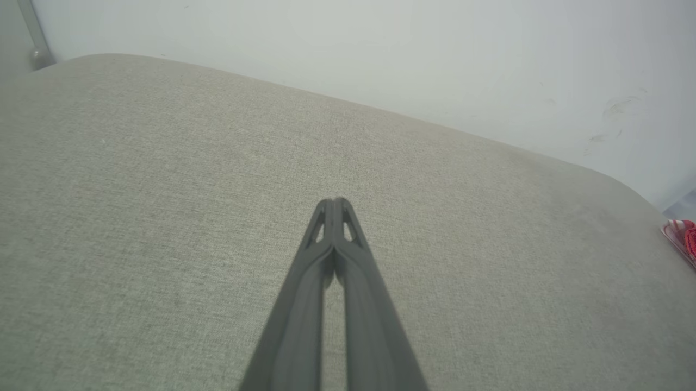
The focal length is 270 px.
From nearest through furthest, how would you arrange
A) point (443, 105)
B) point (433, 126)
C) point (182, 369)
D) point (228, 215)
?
point (182, 369), point (228, 215), point (433, 126), point (443, 105)

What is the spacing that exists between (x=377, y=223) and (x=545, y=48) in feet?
2.089

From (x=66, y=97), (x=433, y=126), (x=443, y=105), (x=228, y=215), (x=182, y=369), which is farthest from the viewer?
(x=443, y=105)

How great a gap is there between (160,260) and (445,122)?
67.8cm

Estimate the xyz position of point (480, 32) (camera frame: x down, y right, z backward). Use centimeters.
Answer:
(-32.8, 28.8, -56.8)

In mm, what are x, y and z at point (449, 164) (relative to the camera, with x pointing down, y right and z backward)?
(-27, 139, -364)

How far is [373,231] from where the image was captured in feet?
0.780

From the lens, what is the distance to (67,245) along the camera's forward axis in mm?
167

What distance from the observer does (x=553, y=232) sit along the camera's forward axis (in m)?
0.309

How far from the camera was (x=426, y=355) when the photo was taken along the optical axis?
0.592 ft

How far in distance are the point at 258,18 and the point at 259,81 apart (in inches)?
8.05

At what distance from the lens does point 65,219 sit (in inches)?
7.01

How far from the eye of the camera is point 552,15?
545mm

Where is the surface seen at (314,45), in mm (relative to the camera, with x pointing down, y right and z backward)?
(-306, -72, -586)

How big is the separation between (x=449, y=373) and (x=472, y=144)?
36.2 centimetres

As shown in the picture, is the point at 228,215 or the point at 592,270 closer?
the point at 228,215

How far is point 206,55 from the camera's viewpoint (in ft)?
1.980

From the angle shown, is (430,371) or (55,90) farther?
(55,90)

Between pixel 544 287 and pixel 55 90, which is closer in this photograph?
pixel 544 287

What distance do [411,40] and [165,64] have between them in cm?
47.5

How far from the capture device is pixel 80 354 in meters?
0.133

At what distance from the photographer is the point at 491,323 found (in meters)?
0.208

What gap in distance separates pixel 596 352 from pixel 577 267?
89mm
